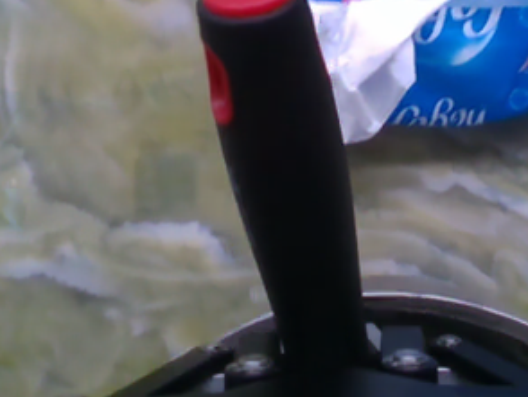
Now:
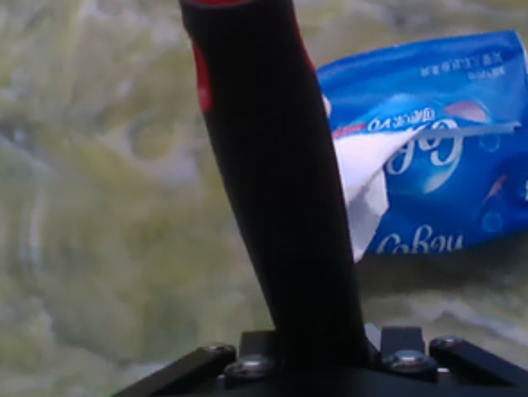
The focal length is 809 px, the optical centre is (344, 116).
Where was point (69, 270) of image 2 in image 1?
[50, 118]
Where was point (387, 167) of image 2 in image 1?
[415, 36]
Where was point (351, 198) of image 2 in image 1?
[376, 68]
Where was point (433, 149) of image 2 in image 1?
[467, 19]
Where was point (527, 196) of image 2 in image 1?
out of view
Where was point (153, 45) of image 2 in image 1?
out of view
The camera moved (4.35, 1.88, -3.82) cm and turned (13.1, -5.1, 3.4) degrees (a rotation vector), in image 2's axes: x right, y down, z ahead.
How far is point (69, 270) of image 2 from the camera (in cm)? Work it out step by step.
Match in image 1: (50, 118)
Lens distortion: small
Corrected for the turn = (50, 118) rotated by (-13.1, 5.1, -3.4) degrees = (128, 319)
Parallax in x = 128 - 69 = 59 px
Pixels from centre = 128 - 344 = -216 px
Depth = (focal length · move right - pixels from centre · move ahead) / parallax = (809 · 4.35 - (-216) · (-3.82)) / 59 = (3519.15 - 825.12) / 59 = 2694.03 / 59 = 45.7 cm
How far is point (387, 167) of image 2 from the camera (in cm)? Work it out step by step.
Match in image 1: (415, 36)
Lens distortion: small
Corrected for the turn = (415, 36) rotated by (-13.1, 5.1, -3.4) degrees = (490, 216)
Parallax in x = 490 - 387 = 103 px
Pixels from centre = 490 - 344 = 146 px
Depth = (focal length · move right - pixels from centre · move ahead) / parallax = (809 · 4.35 - 146 · (-3.82)) / 103 = (3519.15 - (-557.72)) / 103 = 4076.87 / 103 = 39.6 cm
